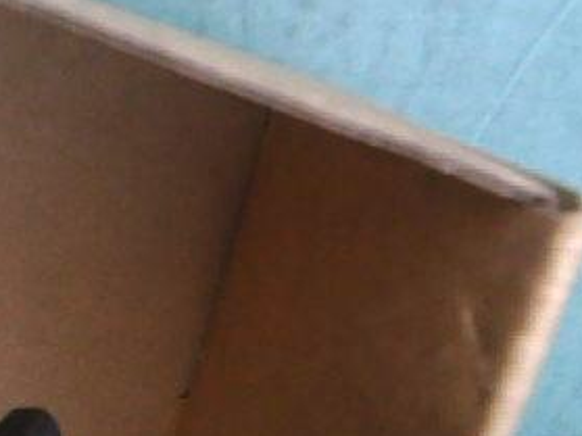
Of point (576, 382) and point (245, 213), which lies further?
point (576, 382)

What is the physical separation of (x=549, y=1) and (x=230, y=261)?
7.3 cm

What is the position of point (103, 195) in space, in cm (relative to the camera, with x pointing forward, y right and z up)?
(17.6, -3.2, 0.4)

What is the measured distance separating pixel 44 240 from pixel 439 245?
9.3 centimetres

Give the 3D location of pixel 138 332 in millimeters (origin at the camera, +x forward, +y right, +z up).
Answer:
(181, -27, -20)

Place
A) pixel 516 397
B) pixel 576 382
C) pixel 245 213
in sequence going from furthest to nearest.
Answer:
pixel 576 382
pixel 245 213
pixel 516 397

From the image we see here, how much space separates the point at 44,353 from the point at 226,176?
4.5 centimetres

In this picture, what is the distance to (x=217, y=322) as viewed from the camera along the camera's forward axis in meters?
0.176

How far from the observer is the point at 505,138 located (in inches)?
7.52

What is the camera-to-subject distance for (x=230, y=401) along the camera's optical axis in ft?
0.510

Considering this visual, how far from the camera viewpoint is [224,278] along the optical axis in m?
0.179

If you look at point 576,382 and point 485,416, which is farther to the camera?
point 576,382

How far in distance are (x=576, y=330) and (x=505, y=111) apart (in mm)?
45

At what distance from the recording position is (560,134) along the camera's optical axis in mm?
193

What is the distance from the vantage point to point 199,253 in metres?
0.180

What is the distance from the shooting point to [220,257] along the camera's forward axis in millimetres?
181

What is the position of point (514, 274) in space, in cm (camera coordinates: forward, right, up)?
(8.9, 1.9, -0.5)

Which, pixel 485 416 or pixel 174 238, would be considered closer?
pixel 485 416

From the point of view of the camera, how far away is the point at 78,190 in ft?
0.573

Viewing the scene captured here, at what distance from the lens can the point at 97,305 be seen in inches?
7.05

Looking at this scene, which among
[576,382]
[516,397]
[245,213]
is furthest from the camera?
[576,382]

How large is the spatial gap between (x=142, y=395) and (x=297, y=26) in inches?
2.79

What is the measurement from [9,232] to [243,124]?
1.74 inches
